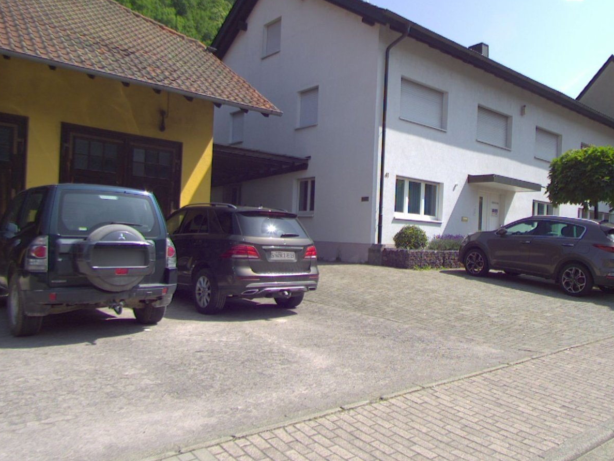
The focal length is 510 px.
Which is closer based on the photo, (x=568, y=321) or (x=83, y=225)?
(x=83, y=225)

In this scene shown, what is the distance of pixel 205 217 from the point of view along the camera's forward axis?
29.2 feet

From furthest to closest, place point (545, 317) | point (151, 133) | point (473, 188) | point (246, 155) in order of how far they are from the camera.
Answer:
point (473, 188) > point (246, 155) > point (151, 133) > point (545, 317)

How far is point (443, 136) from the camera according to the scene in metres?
16.3

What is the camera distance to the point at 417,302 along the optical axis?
930 centimetres

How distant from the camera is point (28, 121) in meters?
11.4

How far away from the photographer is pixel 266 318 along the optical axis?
26.8 ft

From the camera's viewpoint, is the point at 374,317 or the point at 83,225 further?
the point at 374,317

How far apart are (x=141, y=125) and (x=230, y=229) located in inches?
237

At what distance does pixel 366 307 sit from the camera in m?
9.40

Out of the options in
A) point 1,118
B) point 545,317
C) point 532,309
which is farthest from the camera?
point 1,118

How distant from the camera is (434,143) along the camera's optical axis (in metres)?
16.1

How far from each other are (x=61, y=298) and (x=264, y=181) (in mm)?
13230

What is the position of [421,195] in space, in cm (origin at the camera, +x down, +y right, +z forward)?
(-106, 364, 1604)

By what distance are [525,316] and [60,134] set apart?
33.8 feet

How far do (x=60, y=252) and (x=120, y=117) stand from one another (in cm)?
722

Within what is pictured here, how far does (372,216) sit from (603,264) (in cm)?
610

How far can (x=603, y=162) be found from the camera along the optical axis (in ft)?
41.2

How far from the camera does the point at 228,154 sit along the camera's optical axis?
1594cm

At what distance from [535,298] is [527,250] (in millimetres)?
2139

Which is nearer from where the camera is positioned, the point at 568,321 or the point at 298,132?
the point at 568,321

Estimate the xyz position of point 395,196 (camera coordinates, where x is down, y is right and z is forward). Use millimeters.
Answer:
(-962, 2625, 14980)

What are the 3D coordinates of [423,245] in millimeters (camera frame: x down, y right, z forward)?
(410, 3359, 14536)
